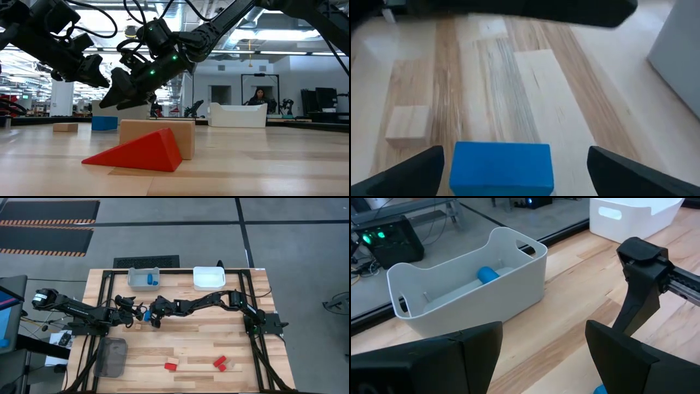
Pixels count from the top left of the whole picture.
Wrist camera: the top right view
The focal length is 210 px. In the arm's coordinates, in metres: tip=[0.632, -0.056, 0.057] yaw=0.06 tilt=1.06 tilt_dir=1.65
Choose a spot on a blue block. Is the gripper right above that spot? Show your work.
Blue block: at (502, 171)
Spot straight below the gripper: (515, 171)
Offset right in the picture ≈ -0.008 m
Offset up in the picture ≈ 0.000 m
Picture right, in the arm's axes = (cos(yaw), sin(yaw)) = (cos(0.06), sin(0.06)) = (0.998, 0.060)
Picture up, in the arm's axes = (-sin(yaw), cos(yaw)) = (-0.060, 0.998)
Move = offset right · picture right + offset up · picture up = -0.008 · (0.998, 0.060) + 0.000 · (-0.060, 0.998) = (-0.008, 0.000) m
Goal = tip + move = (0.632, -0.056) + (-0.008, 0.000) = (0.624, -0.056) m
Distance to move = √((-0.008)² + 0.000²) = 0.008 m
Lined up (within 0.02 m)? 0.008 < 0.02, so yes
